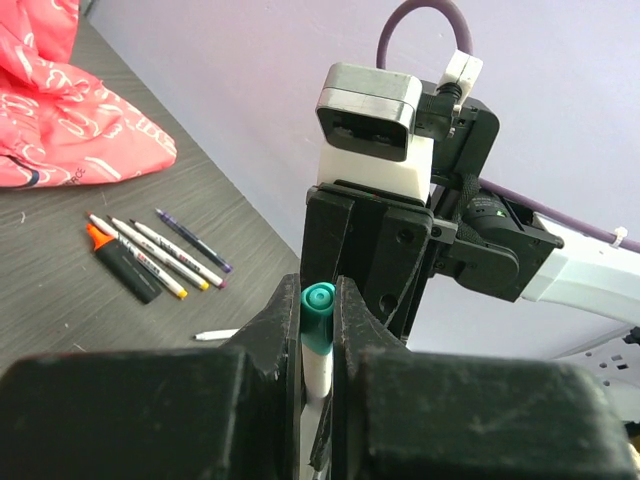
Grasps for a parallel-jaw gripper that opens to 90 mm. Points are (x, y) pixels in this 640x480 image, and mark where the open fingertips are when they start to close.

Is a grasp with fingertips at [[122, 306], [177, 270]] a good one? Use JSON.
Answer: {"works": true}

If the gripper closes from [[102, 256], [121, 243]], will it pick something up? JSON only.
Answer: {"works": false, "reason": "too_narrow"}

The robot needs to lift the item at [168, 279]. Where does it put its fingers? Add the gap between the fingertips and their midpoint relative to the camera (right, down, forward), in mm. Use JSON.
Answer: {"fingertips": [[100, 278], [145, 247]], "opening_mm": 70, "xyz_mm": [-203, 21, 405]}

